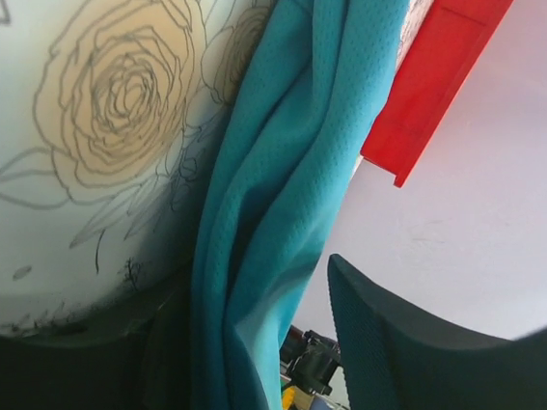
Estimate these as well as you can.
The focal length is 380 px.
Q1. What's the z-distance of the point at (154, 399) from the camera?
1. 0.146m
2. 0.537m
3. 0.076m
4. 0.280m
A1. 3. 0.076m

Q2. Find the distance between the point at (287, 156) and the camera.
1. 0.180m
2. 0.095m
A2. 2. 0.095m

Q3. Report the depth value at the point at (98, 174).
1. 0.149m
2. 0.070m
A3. 2. 0.070m

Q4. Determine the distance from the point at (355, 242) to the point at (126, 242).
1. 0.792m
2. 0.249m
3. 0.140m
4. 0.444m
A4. 1. 0.792m

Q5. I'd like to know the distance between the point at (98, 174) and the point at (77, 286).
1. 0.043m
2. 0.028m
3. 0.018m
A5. 2. 0.028m

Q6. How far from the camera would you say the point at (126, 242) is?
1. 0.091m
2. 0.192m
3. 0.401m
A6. 1. 0.091m

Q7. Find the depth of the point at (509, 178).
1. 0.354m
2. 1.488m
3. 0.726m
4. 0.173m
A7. 3. 0.726m

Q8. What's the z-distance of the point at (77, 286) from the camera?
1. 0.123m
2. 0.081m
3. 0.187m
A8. 2. 0.081m

